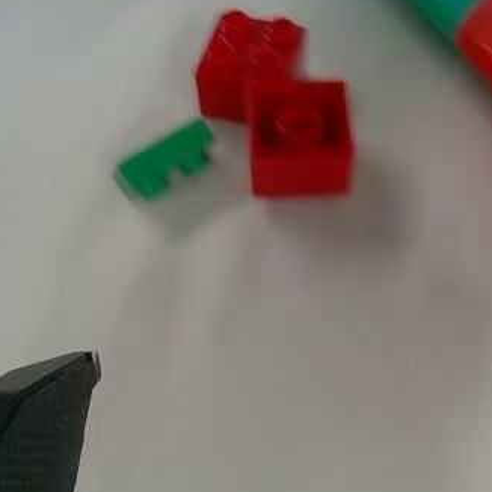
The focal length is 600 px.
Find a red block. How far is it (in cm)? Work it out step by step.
Pixel: (249, 50)
Edges: (201, 60), (292, 75)
Apparent span = √((292 - 201)² + (75 - 60)²) = 92 px
Physical span ≈ 3.0 cm
Depth = focal length × physical span / apparent span = 600 × 3.0 / 92 = 19.6 cm
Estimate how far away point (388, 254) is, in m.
0.193
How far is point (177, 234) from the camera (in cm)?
20.1
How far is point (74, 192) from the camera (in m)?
0.207
